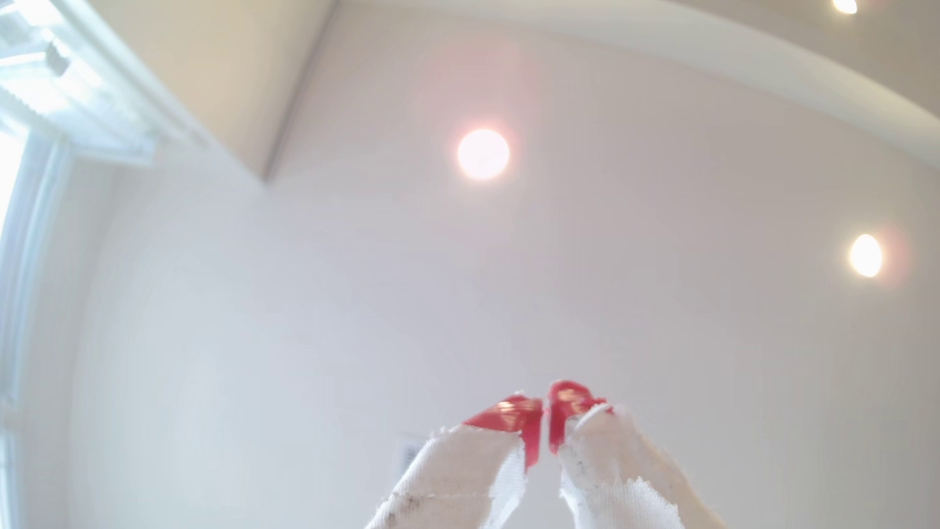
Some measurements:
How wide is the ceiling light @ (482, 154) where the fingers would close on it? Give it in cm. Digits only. 6.8
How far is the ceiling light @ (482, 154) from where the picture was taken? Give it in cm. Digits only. 77.2
